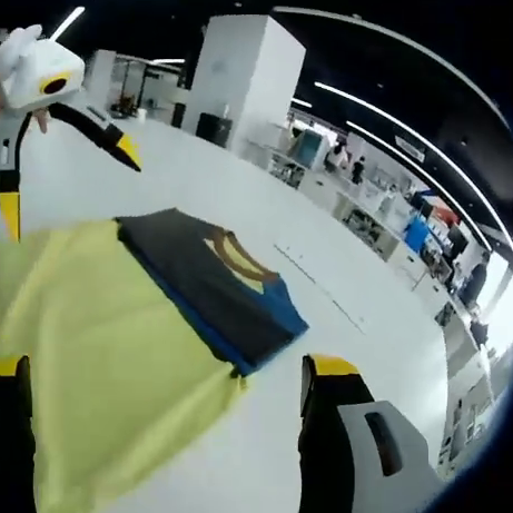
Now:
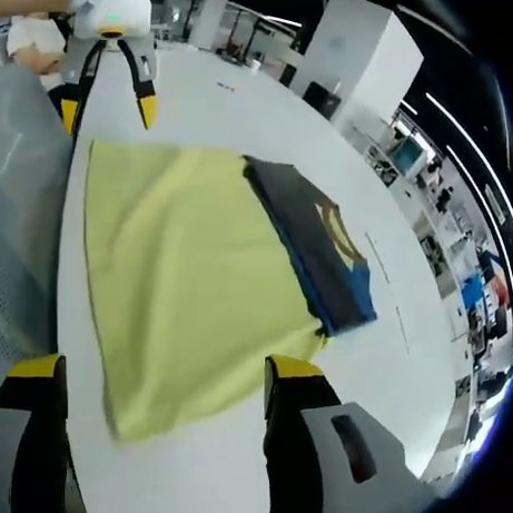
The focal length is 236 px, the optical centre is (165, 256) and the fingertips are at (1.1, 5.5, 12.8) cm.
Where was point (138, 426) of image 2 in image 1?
[55, 508]
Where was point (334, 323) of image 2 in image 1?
[249, 358]
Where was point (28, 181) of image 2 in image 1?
out of view
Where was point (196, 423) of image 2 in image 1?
[118, 497]
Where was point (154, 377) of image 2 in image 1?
[58, 465]
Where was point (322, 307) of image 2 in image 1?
[230, 348]
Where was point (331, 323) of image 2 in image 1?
[245, 360]
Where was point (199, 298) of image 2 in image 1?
[84, 381]
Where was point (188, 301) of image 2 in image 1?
[73, 386]
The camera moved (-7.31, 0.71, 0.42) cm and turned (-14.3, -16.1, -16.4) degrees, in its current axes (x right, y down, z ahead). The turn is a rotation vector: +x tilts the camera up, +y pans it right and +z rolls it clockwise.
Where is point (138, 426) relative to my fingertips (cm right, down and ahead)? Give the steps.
Match in image 1: (55, 508)
Lens distortion: too large to triangulate
Estimated depth ≈ 14.6 cm
Right of the camera ≈ -2.1 cm
Down from the camera ≈ 13.1 cm
From the fingertips = (right, down, depth) - fingertips = (-2.1, 13.1, 14.6) - (1.1, 5.5, 12.8) = (-3.2, 7.6, 1.8) cm
Between the fingers? no
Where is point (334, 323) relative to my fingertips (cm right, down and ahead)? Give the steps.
Match in image 1: (249, 358)
Lens distortion: too large to triangulate
Estimated depth ≈ 22.4 cm
Right of the camera ≈ 20.5 cm
Down from the camera ≈ 8.2 cm
From the fingertips = (right, down, depth) - fingertips = (20.5, 8.2, 22.4) - (1.1, 5.5, 12.8) = (19.4, 2.7, 9.6) cm
Between the fingers? no
